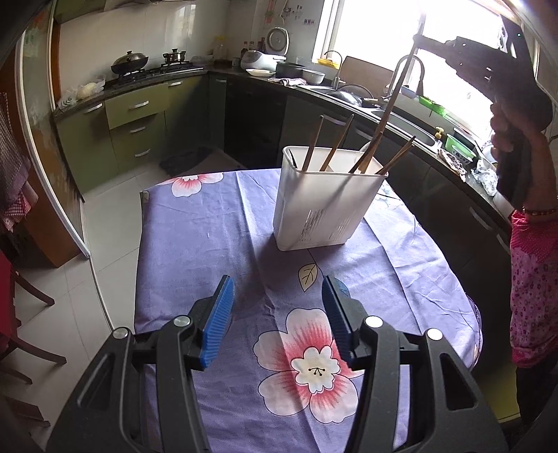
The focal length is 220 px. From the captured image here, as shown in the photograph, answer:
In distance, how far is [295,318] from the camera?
0.910 ft

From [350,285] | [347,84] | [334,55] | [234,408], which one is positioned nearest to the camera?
[234,408]

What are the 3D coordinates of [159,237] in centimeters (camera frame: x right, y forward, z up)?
(-20.3, 33.1, -1.6)

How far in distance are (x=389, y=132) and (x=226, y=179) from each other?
0.699 meters

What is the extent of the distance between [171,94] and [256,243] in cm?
158.0

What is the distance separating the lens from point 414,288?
0.330 m

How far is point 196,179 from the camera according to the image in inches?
17.66

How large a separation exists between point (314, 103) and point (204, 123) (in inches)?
45.58

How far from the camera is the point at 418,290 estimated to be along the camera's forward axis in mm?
329

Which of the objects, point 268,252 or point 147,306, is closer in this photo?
point 147,306

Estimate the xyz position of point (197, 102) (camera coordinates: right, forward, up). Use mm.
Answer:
(-654, 1469, 1039)

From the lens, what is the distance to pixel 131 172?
4.791 feet

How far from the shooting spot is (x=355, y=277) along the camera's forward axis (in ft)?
1.101

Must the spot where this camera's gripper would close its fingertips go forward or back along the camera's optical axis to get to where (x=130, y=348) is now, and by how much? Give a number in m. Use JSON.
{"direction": "back", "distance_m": 0.073}

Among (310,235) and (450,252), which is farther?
(450,252)

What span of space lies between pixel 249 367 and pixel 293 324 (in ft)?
0.278

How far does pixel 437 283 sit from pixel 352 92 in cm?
127.0

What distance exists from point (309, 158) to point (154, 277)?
0.272 m

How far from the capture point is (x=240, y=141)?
1520 mm

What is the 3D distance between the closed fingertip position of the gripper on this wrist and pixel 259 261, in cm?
20.3

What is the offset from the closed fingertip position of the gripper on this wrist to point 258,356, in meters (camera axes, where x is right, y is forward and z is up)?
(-0.023, 0.104, -0.126)

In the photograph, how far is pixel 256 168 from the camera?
1551 mm

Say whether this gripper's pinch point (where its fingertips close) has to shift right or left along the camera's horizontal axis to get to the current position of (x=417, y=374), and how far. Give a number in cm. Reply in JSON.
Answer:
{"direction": "right", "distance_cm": 5.4}

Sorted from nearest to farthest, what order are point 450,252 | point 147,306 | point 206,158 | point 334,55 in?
point 147,306 → point 450,252 → point 334,55 → point 206,158

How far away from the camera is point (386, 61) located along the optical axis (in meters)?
1.019

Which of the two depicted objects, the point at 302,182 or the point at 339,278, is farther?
the point at 339,278

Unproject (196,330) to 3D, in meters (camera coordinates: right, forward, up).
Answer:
(-0.033, 0.076, -0.041)
